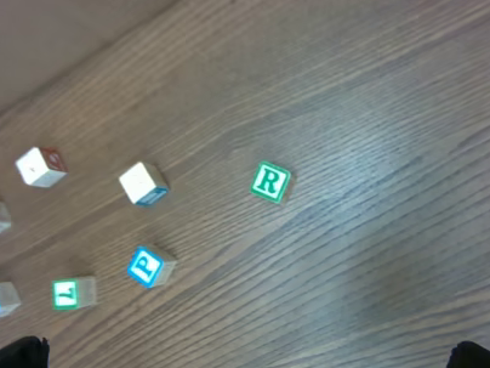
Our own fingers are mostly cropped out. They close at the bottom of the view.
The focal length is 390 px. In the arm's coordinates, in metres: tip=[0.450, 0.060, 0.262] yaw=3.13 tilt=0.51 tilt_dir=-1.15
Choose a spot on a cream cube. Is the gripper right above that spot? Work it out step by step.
Cream cube: at (40, 166)
Going straight down, the gripper lands at: (329, 263)
Offset right in the image ≈ -0.292 m
Offset up in the image ≈ 0.094 m
Image right, in the arm's axes = (cos(yaw), sin(yaw)) = (cos(3.13), sin(3.13)) = (-1.000, 0.012)
Image up, in the arm's axes = (-sin(yaw), cos(yaw)) = (-0.012, -1.000)
Move = offset right * image right + offset up * image up = -0.292 * (-1.000, 0.012) + 0.094 * (-0.012, -1.000) = (0.291, -0.098) m
New position = tip + move = (0.450, 0.060) + (0.291, -0.098) = (0.741, -0.038) m
Distance to move = sqrt(0.291^2 + (-0.098)^2) = 0.307 m
Lined up (within 0.02 m)? 0.307 >= 0.02, so no
